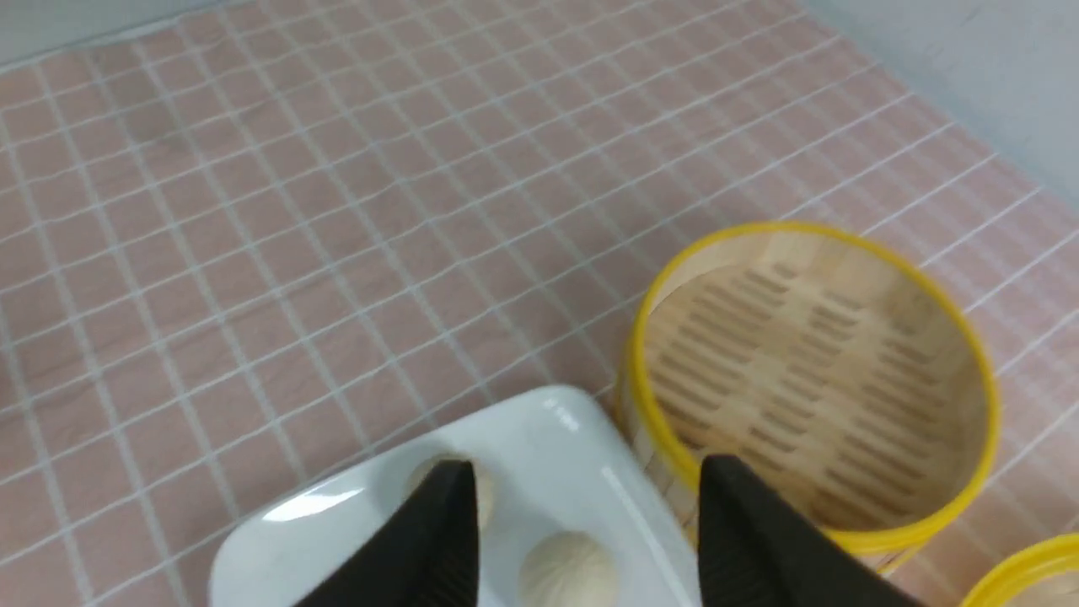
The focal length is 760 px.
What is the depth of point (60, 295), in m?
0.559
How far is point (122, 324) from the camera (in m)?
0.546
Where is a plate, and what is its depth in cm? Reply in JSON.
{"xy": [522, 431], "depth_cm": 49.8}
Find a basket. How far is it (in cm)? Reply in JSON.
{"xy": [808, 371], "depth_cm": 52.4}
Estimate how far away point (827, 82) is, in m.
0.786
